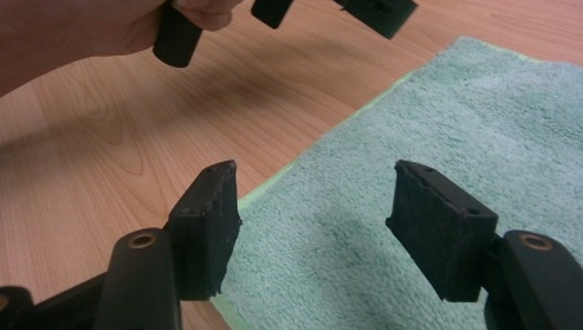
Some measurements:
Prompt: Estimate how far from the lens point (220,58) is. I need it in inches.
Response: 10.3 in.

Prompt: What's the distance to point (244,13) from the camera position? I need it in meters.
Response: Close to 0.314 m.

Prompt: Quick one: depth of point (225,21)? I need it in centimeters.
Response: It's 18.2 cm away.

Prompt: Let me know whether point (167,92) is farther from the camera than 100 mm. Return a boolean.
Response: True

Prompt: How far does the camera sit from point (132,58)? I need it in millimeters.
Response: 283 mm or so.

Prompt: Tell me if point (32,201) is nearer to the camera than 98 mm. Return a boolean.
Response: False

